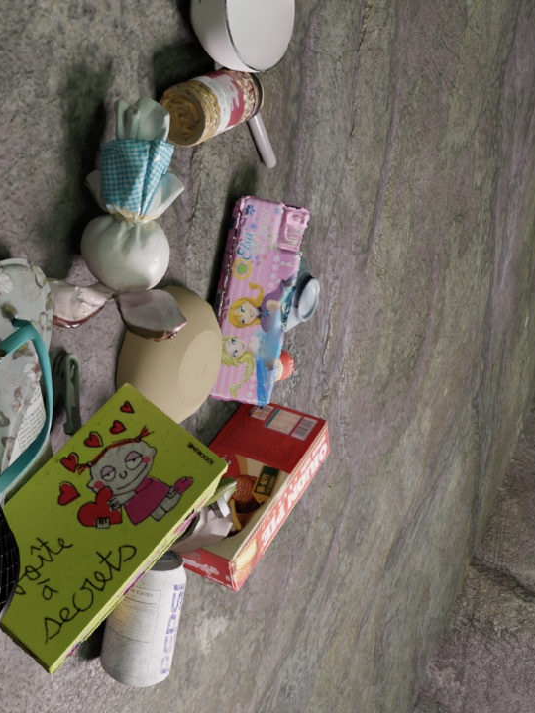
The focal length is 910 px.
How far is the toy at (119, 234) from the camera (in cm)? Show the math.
Edge pixels: (145, 97), (148, 338)
Actual size: about 20.8 cm
Size in the image = sqrt((148 - 145)^2 + (338 - 97)^2) = 241 px
Distance = focal length * actual size / size in the image = 910 * 20.8 / 241 = 78.5 cm
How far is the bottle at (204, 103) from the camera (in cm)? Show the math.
Edge pixels: (169, 120), (261, 87)
Actual size: about 9.3 cm
Size in the image = sqrt((261 - 169)^2 + (120 - 87)^2) = 98 px
Distance = focal length * actual size / size in the image = 910 * 9.3 / 98 = 86.4 cm
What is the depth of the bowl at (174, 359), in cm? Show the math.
Edge pixels: (204, 298), (146, 398)
Actual size: about 11.9 cm
Size in the image = sqrt((204 - 146)^2 + (398 - 298)^2) = 116 px
Distance = focal length * actual size / size in the image = 910 * 11.9 / 116 = 93.4 cm
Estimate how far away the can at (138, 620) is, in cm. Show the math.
Edge pixels: (167, 552), (142, 687)
Actual size: about 14.9 cm
Size in the image = sqrt((167 - 142)^2 + (687 - 552)^2) = 137 px
Distance = focal length * actual size / size in the image = 910 * 14.9 / 137 = 99.0 cm
